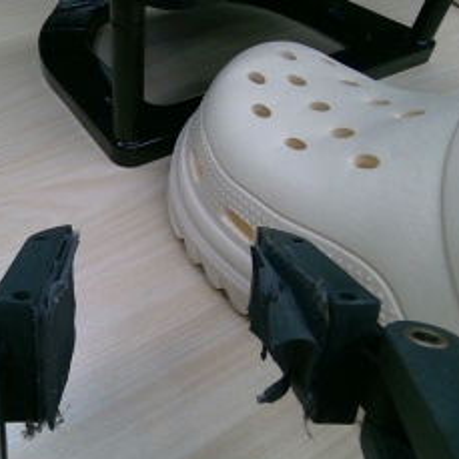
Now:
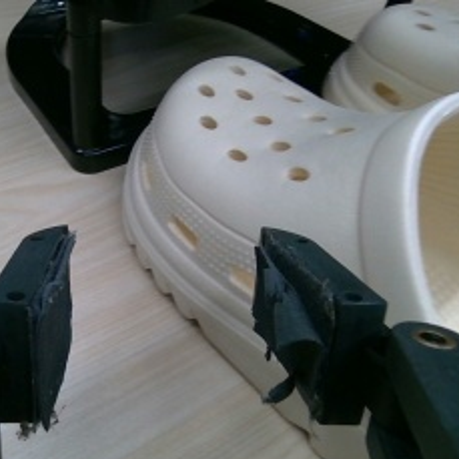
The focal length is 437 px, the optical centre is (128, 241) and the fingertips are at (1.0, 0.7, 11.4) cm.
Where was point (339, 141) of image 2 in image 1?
[410, 125]
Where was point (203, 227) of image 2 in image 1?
[261, 219]
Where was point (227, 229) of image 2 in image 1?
[288, 221]
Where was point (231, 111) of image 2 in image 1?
[284, 97]
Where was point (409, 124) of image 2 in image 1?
out of view
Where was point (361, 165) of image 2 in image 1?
[441, 150]
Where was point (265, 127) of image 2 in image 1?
[323, 113]
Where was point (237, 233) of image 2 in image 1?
[299, 225]
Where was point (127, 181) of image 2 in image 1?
[173, 174]
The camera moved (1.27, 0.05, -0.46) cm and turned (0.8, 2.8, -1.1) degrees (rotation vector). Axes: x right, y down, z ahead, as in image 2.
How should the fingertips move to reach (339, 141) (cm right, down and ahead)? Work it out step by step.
In image 1: (410, 125)
Lens distortion: small
With the camera's turn undone = (410, 125) rotated by (-0.8, -2.8, 1.1) degrees = (382, 140)
Parallax in x = 382 - 339 = 43 px
Pixels from centre = 382 - 128 = 254 px
Depth = (focal length · move right - pixels from centre · move ahead) / parallax = (437 · 1.27 - 254 · (-0.46)) / 43 = (554.99 - (-116.84)) / 43 = 671.83 / 43 = 15.6 cm
Right of the camera = (x - centre x) · depth / focal length = (339 - 128) · 15.6 / 437 = 7.5 cm
Down from the camera = (y - centre y) · depth / focal length = (141 - 241) · 15.6 / 437 = -3.6 cm
Offset = (right, down, depth) - fingertips = (7.5, -3.6, 15.6) - (1.0, 0.7, 11.4) = (6.5, -4.3, 4.2) cm
Between the fingers? no
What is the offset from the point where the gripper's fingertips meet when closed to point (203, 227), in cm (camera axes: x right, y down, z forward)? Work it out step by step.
In image 1: (261, 219)
Lens distortion: small
With the camera's turn undone = (261, 219) rotated by (-0.8, -2.8, 1.1) degrees = (238, 228)
Parallax in x = 238 - 203 = 35 px
Pixels from centre = 238 - 128 = 110 px
Depth = (focal length · move right - pixels from centre · move ahead) / parallax = (437 · 1.27 - 110 · (-0.46)) / 35 = (554.99 - (-50.6)) / 35 = 605.59 / 35 = 17.3 cm
Right of the camera = (x - centre x) · depth / focal length = (203 - 128) · 17.3 / 437 = 3.0 cm
Down from the camera = (y - centre y) · depth / focal length = (227 - 241) · 17.3 / 437 = -0.6 cm
Offset = (right, down, depth) - fingertips = (3.0, -0.6, 17.3) - (1.0, 0.7, 11.4) = (2.0, -1.3, 5.9) cm
Between the fingers? no
